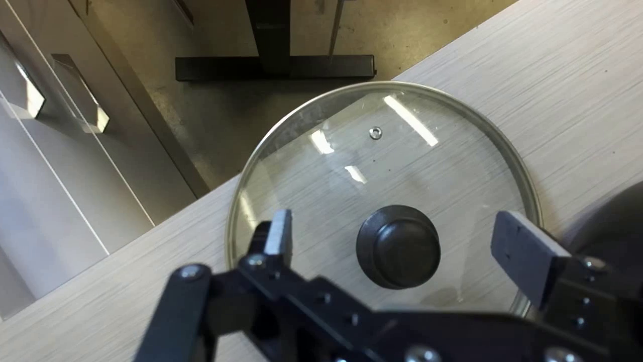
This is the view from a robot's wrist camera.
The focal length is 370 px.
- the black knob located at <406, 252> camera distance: 9.2 inches.
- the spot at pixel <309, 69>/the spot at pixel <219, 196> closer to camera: The spot at pixel <219, 196>.
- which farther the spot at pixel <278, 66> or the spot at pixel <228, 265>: The spot at pixel <278, 66>.
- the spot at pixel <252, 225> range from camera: 11.5 inches.
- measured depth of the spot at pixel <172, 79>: 47.8 inches.
